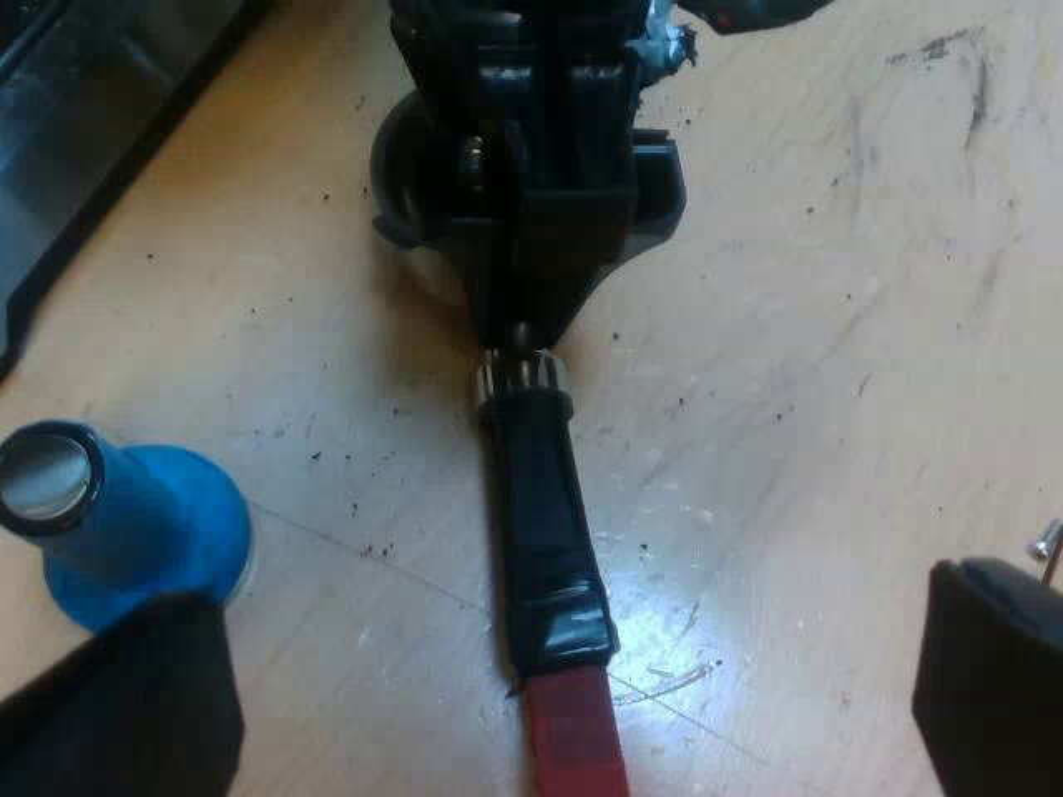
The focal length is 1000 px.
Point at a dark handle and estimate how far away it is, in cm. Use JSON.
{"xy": [558, 623], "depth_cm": 24.4}
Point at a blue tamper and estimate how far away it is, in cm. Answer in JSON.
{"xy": [135, 523], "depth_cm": 22.0}
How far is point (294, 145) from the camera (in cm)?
30.7
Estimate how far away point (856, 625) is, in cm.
27.0
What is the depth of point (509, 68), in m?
0.181
